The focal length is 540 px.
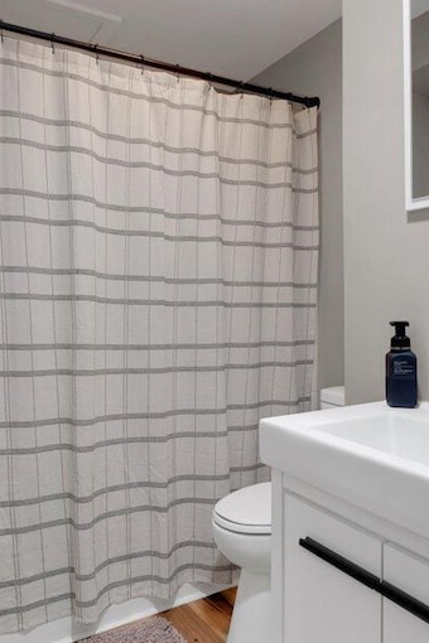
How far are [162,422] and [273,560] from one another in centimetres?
106

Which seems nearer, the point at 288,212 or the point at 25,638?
the point at 25,638

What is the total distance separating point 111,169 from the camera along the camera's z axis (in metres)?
2.05

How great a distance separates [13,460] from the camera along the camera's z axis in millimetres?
1934

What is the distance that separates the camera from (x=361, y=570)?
0.93m

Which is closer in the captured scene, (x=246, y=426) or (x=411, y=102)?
(x=411, y=102)

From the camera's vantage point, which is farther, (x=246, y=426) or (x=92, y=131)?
(x=246, y=426)

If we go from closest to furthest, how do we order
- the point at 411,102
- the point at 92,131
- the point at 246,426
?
the point at 411,102 → the point at 92,131 → the point at 246,426

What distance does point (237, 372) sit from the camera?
2365 mm

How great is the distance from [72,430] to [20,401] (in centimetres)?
21

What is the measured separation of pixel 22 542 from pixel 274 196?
1.67 m

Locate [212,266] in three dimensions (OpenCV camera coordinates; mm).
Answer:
(-1, -228, 2227)

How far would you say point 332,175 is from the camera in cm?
244

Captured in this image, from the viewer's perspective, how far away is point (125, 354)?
2.09m

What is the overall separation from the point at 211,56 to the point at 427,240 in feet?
6.20

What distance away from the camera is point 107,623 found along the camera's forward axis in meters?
2.11

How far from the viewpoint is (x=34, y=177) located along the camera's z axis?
1923 millimetres

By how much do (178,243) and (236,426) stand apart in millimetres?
827

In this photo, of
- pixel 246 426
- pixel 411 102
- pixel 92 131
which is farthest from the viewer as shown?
pixel 246 426

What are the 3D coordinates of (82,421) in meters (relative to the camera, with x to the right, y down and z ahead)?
(-0.46, 0.35, 1.99)

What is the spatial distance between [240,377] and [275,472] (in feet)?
3.97

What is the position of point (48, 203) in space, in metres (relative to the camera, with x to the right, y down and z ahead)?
(-0.57, -0.42, 1.95)

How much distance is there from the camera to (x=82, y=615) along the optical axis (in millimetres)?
1998
